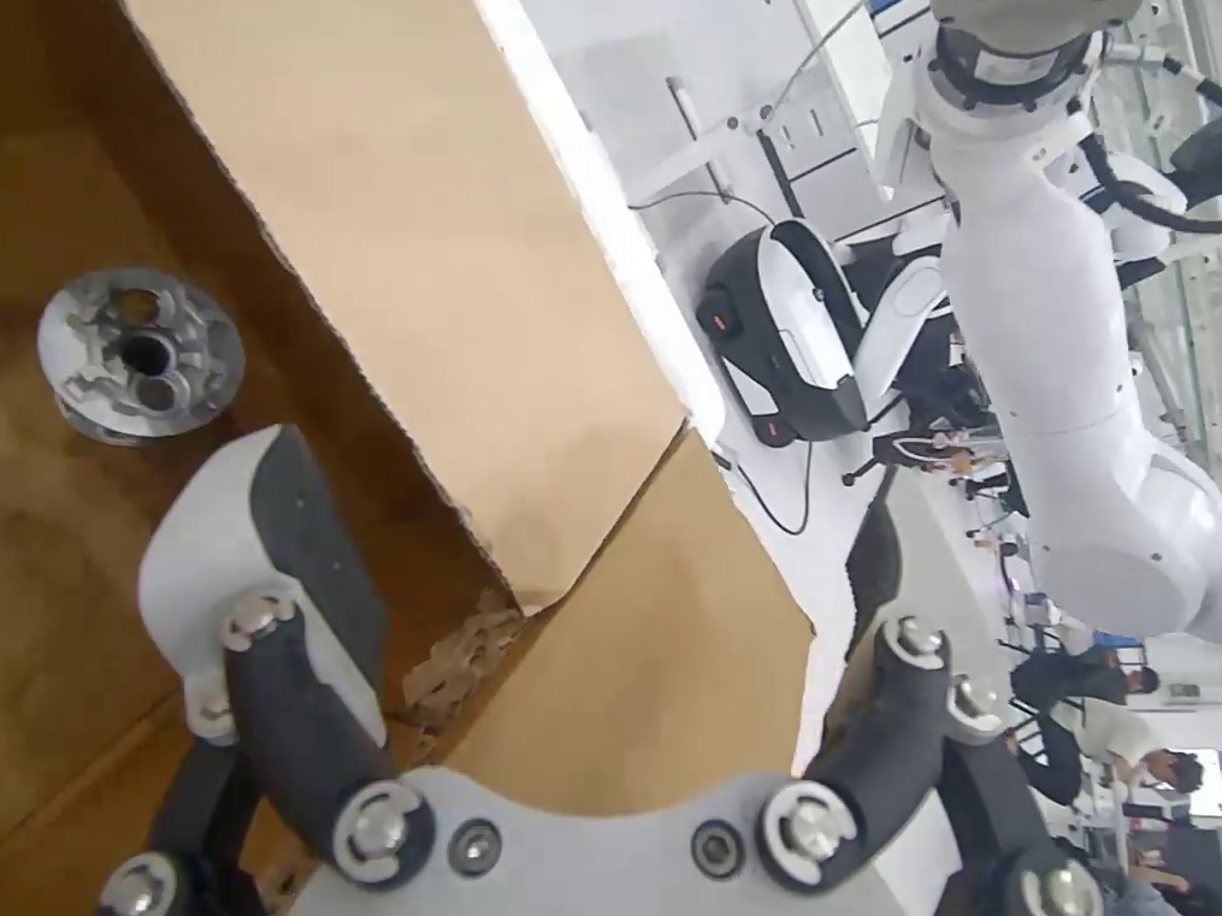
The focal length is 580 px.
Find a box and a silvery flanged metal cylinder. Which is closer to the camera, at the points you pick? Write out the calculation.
Box: at (217, 52), depth ~ 12.0 cm
Silvery flanged metal cylinder: at (136, 352), depth ~ 19.2 cm
Depths: 12.0 < 19.2
Answer: box
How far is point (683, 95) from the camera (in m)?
2.15
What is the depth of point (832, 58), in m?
1.06
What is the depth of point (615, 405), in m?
0.20
